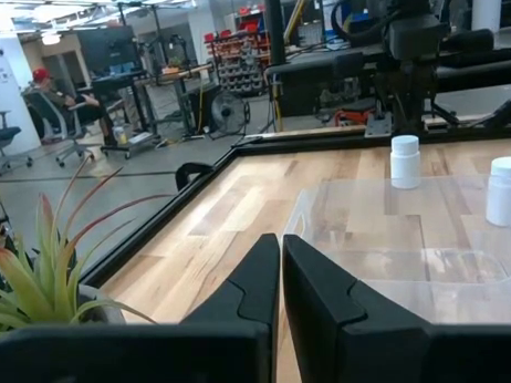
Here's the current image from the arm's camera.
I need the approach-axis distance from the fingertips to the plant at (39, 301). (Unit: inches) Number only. 1
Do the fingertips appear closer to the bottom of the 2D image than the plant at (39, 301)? no
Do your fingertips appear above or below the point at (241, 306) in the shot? above
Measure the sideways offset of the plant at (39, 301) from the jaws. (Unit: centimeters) left: 9
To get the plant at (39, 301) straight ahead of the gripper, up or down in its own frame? down
